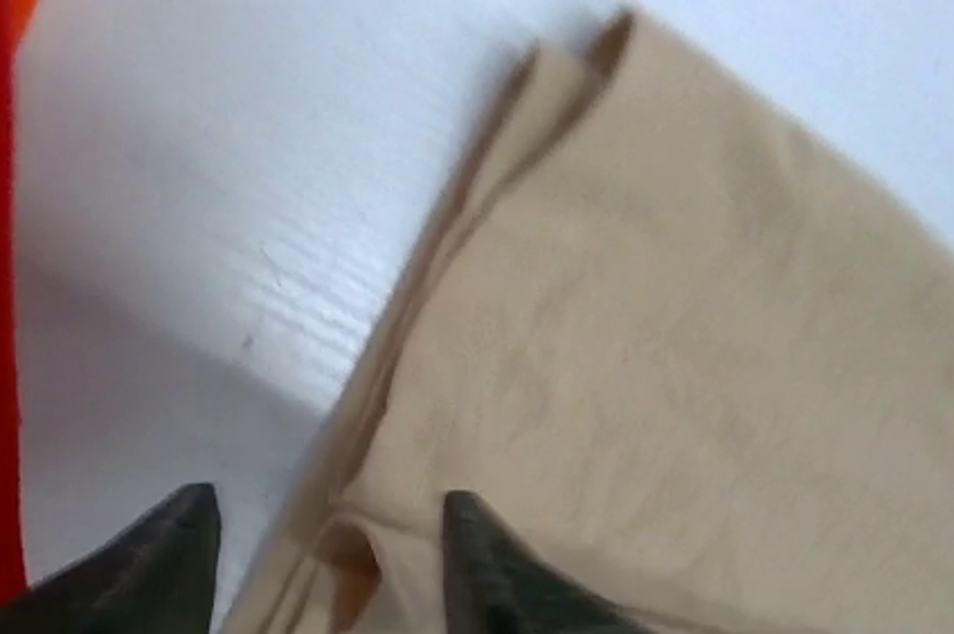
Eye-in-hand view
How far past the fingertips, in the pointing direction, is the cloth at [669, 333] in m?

0.066 m

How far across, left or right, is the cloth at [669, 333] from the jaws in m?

right: 0.079 m

